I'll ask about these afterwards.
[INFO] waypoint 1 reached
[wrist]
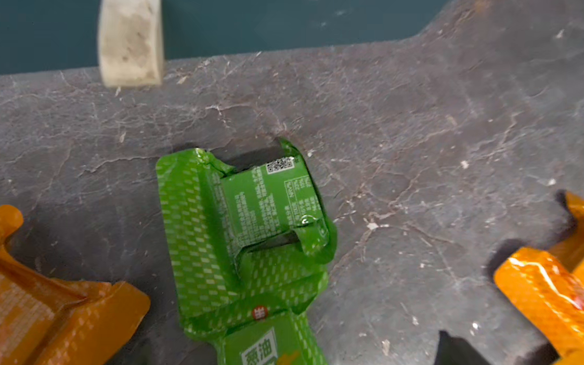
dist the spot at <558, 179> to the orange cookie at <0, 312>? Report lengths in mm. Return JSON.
{"estimate_mm": 282}
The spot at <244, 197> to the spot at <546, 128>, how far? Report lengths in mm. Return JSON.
{"estimate_mm": 183}
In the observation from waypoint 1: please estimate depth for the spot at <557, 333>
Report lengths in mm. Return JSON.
{"estimate_mm": 175}
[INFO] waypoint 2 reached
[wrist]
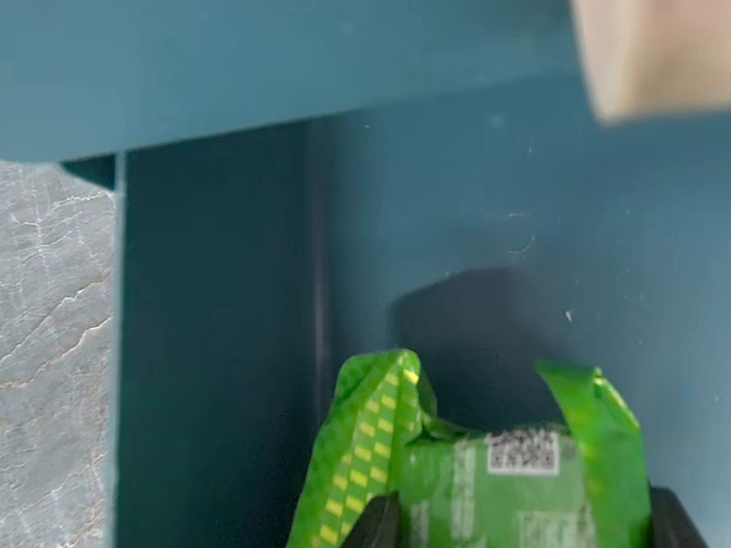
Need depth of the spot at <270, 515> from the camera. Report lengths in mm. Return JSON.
{"estimate_mm": 128}
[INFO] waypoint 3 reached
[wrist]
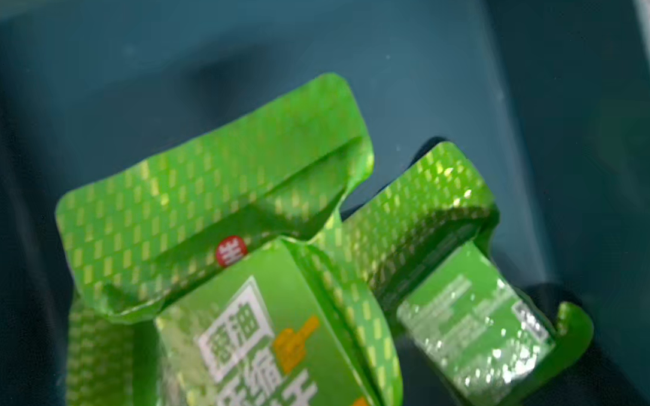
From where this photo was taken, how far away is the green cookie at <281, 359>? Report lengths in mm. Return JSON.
{"estimate_mm": 72}
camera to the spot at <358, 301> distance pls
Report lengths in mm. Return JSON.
{"estimate_mm": 79}
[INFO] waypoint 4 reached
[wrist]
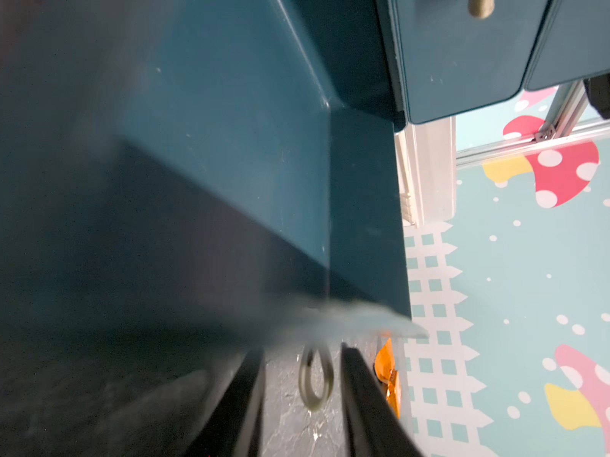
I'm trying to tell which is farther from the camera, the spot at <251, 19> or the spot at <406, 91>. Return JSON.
{"estimate": "spot at <406, 91>"}
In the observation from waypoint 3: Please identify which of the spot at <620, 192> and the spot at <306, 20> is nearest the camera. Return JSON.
{"estimate": "spot at <620, 192>"}
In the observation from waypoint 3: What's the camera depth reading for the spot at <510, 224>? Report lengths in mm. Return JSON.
{"estimate_mm": 150}
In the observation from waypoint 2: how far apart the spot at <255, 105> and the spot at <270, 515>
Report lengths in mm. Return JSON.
{"estimate_mm": 91}
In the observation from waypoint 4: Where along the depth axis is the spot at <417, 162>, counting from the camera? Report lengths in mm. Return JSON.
{"estimate_mm": 352}
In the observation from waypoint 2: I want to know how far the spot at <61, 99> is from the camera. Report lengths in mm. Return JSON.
{"estimate_mm": 72}
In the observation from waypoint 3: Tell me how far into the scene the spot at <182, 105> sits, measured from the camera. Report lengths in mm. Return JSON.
{"estimate_mm": 143}
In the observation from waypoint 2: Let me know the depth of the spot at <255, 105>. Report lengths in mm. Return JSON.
{"estimate_mm": 70}
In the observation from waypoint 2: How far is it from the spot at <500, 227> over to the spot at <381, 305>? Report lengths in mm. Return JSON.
{"estimate_mm": 38}
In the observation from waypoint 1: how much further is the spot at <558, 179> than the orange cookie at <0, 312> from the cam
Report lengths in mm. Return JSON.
{"estimate_mm": 62}
